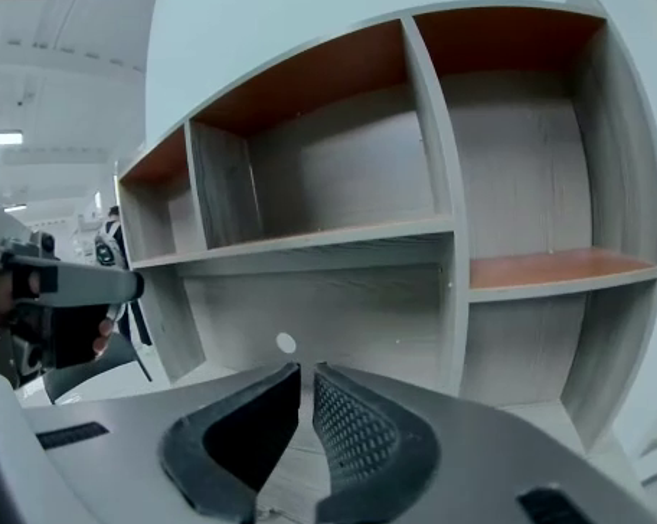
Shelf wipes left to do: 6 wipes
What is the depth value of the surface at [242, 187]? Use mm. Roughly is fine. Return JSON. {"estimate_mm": 354}
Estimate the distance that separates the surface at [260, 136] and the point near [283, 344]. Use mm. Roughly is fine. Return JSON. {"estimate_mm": 431}
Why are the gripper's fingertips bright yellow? The gripper's fingertips are not yellow; they are black or dark grey.
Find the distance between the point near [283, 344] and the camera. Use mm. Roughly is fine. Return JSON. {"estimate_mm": 450}
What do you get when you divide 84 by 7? It's 12.
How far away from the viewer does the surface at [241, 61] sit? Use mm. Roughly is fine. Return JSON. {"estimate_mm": 331}
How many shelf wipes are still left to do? There are 6 wipes left to do.
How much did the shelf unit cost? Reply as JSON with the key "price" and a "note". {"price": null, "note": "The price can't be told from the photo."}
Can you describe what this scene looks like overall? A gripper with dark, textured fingertips points toward an empty grey wooden shelf unit with some reddish-orange surfaces. On the left, another handheld device is partly visible, with a person standing further back. The room is bright, with a white ceiling and ceiling lights.
